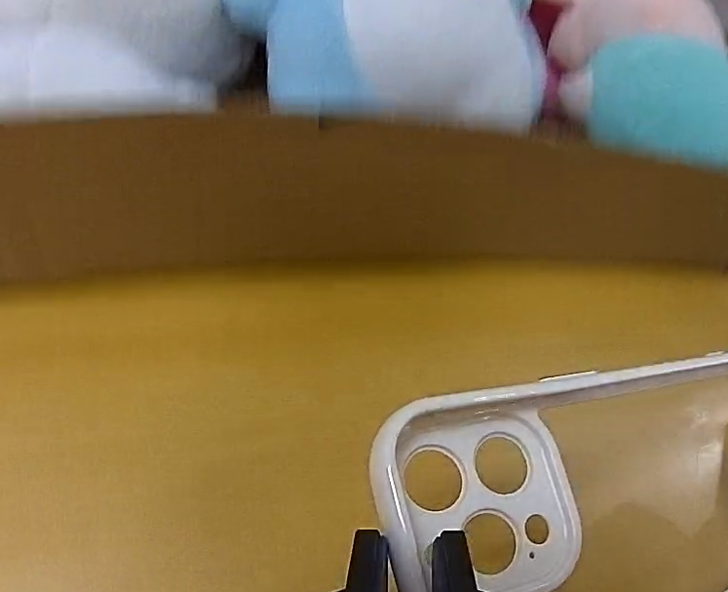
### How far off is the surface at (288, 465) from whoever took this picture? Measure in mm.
189mm

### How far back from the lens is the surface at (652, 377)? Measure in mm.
151mm

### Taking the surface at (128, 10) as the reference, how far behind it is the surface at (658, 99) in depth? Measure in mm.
56mm

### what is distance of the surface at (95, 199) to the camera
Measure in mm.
182mm

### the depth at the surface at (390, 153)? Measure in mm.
196mm

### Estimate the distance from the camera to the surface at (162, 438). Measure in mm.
187mm

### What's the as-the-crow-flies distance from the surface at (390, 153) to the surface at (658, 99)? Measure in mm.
148mm

